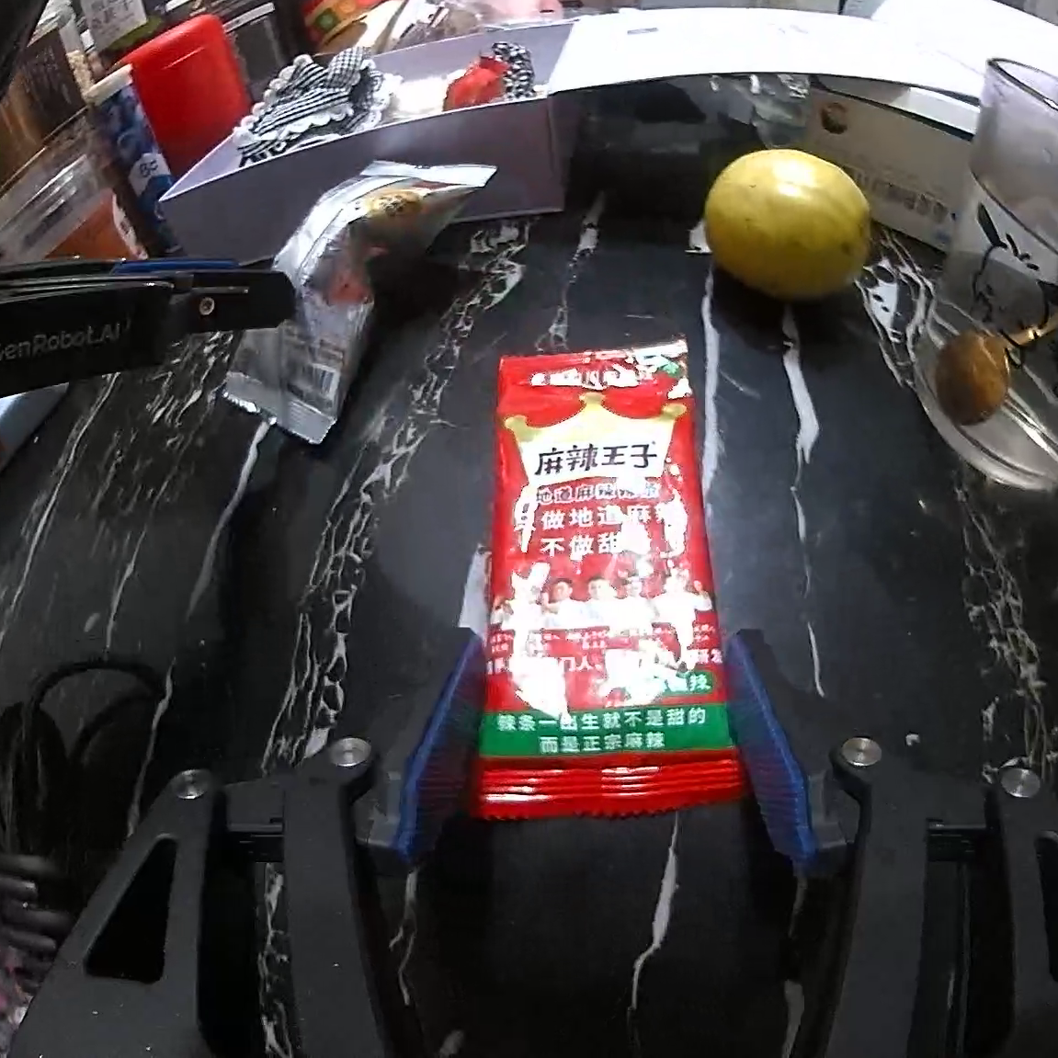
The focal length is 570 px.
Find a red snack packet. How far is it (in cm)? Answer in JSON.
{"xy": [604, 703], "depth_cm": 11.4}
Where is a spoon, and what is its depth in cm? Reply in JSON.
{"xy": [972, 375], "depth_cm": 13.1}
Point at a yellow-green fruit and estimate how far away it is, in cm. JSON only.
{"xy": [788, 221], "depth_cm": 15.7}
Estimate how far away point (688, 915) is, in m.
0.10
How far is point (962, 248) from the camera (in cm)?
11.8
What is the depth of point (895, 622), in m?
0.13
